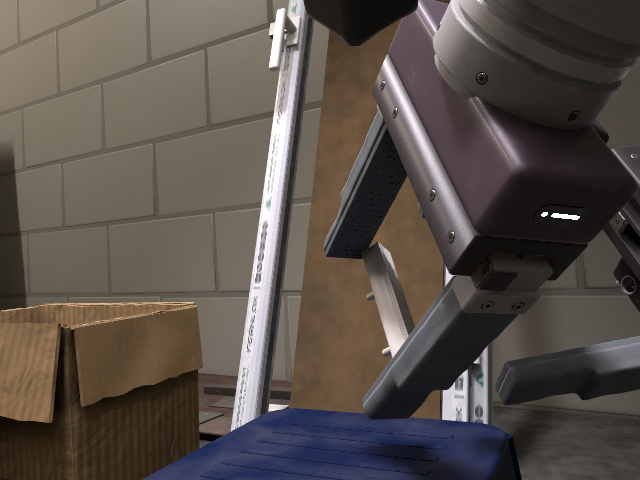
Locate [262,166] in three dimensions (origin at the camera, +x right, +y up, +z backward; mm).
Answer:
(-146, 187, -1430)

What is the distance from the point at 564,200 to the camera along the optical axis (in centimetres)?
17.2

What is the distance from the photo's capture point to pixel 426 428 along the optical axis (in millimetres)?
380

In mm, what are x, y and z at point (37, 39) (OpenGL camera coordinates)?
(-984, 699, -1960)

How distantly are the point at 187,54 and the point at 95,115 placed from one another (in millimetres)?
427

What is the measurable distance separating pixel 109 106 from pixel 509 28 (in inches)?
69.82

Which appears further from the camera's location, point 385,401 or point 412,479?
point 412,479

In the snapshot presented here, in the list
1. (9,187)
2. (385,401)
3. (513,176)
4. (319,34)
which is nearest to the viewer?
(513,176)

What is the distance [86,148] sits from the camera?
5.958ft

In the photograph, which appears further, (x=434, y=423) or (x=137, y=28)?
(x=137, y=28)

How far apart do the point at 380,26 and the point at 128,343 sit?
47.4 cm

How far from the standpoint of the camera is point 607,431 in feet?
3.08

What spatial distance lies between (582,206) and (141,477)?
53.0 cm

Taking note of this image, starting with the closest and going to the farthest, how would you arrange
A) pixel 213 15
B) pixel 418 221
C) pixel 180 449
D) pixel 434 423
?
pixel 434 423
pixel 180 449
pixel 418 221
pixel 213 15

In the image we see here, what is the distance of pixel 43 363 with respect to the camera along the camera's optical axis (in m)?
0.49

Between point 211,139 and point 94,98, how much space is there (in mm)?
534

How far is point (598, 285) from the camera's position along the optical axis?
1016 mm

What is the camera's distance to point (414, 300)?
85.4 cm

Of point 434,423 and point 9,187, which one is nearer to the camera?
point 434,423

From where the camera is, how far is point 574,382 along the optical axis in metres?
0.25

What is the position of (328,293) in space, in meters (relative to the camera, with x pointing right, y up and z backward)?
(0.014, -0.088, -0.923)

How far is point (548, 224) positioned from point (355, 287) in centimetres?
73.0

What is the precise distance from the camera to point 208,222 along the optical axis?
1529 mm
